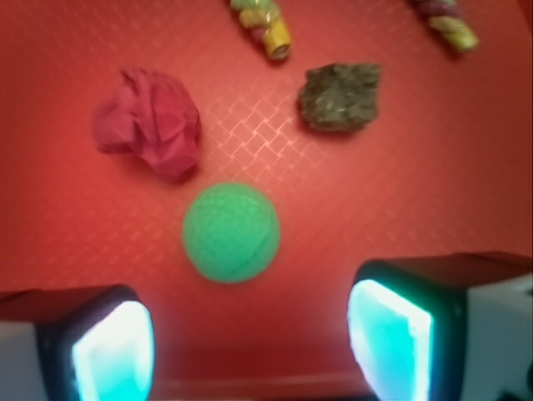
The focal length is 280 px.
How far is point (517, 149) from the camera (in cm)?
14.1
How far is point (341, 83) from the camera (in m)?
0.113
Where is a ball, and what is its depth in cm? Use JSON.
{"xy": [232, 233], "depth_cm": 9.8}
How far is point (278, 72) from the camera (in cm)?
13.8
